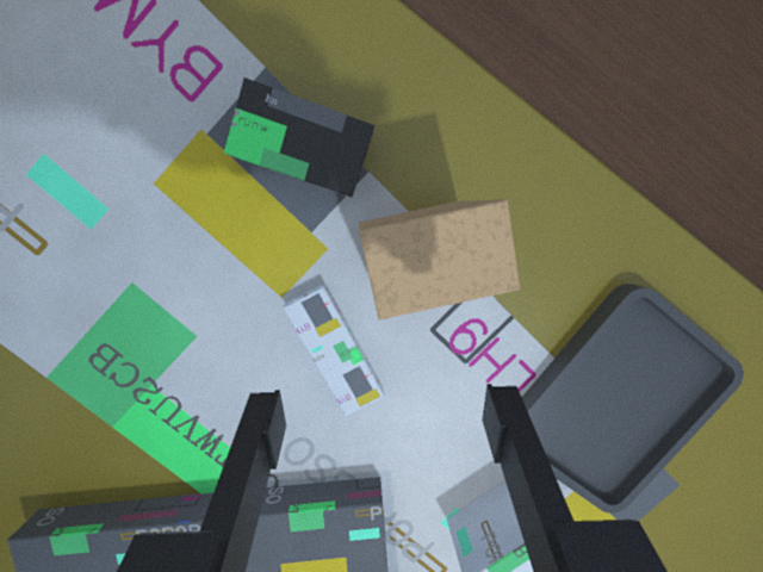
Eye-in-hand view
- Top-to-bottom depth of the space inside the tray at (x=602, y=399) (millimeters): 10 millimetres
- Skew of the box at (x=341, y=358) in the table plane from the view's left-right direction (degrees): 63°
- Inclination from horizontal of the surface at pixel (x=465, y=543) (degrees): 90°
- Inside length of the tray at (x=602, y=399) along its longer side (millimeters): 125 millimetres
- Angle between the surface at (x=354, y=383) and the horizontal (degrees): 0°
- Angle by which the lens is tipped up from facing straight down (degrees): 12°
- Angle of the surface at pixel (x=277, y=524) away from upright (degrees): 90°
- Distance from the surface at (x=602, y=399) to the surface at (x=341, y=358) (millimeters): 182 millimetres
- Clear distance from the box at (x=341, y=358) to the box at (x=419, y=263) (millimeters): 26 millimetres
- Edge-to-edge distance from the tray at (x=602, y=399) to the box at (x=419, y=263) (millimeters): 90 millimetres
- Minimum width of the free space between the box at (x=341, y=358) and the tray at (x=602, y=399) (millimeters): 88 millimetres
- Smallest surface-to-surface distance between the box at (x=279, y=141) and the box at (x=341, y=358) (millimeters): 56 millimetres
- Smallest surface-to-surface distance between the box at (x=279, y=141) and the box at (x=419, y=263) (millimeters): 15 millimetres
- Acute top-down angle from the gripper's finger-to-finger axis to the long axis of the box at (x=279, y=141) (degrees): 20°
